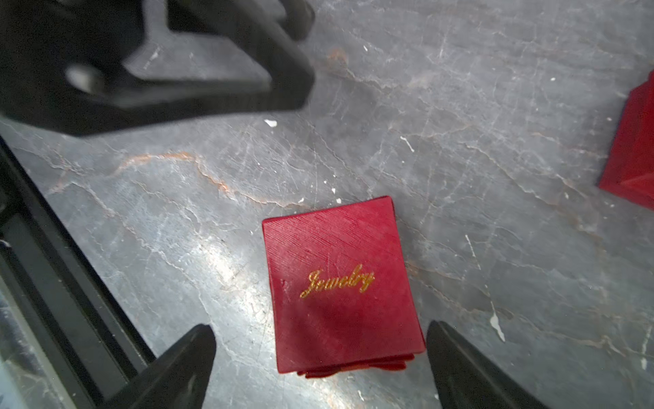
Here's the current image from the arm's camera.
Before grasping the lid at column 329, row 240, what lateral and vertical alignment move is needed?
0.4cm right; 0.6cm up

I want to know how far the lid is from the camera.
approx. 14.1cm

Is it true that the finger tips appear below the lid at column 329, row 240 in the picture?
yes

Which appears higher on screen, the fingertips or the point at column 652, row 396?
the fingertips

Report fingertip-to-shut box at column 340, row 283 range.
approx. 4.2cm

